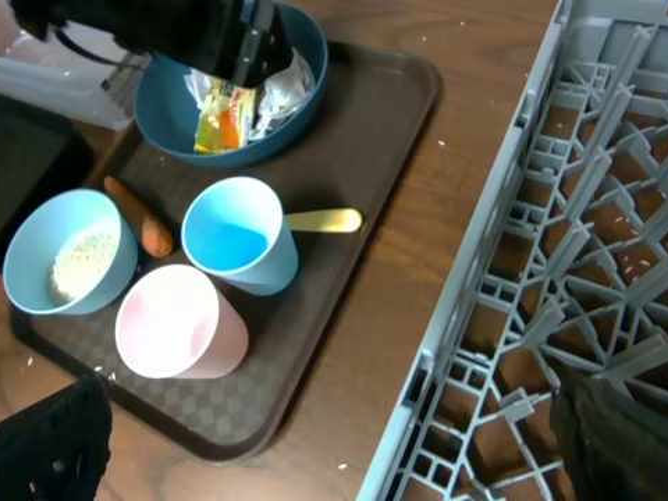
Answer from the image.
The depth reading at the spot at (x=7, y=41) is 62 centimeters.
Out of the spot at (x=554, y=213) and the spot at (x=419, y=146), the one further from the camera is the spot at (x=419, y=146).
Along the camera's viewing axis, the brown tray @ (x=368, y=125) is 44 centimeters out.
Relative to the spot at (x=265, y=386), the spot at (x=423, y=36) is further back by 12 centimeters.
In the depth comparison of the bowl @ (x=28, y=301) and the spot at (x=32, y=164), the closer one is the bowl @ (x=28, y=301).
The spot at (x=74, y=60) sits 54 centimeters from the camera.
